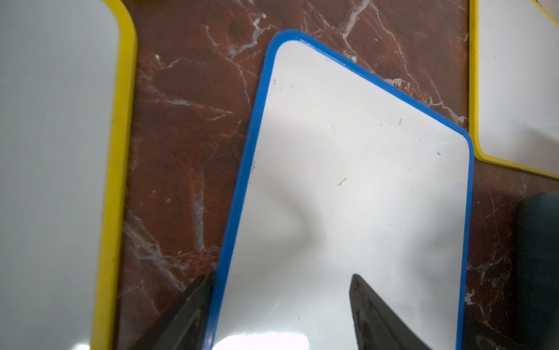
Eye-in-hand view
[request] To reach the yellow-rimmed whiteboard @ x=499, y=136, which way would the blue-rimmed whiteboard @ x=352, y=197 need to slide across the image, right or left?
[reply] Right.
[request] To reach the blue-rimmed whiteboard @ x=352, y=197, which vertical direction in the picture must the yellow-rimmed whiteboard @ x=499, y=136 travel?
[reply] Down.
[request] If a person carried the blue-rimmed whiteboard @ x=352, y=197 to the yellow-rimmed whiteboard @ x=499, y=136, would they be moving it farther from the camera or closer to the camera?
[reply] Farther.
